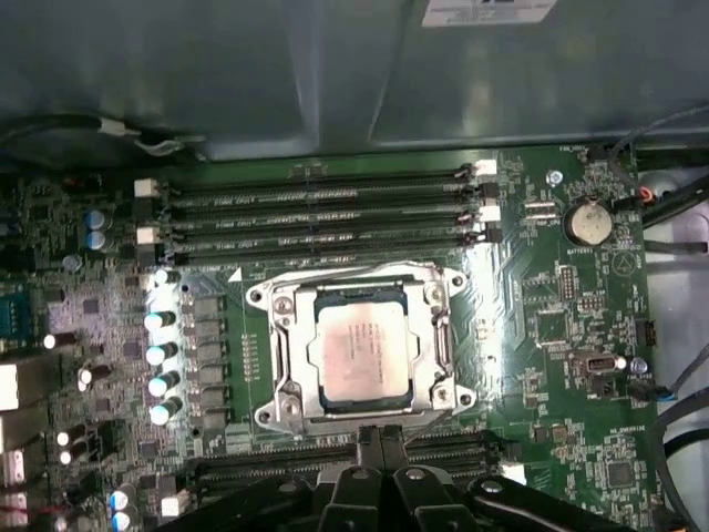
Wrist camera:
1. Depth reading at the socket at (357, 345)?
199mm.
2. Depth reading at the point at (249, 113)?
161mm.
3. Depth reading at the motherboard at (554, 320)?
214mm.
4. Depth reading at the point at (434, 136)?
198mm.
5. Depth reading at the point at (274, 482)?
104mm.
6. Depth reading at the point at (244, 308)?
204mm.
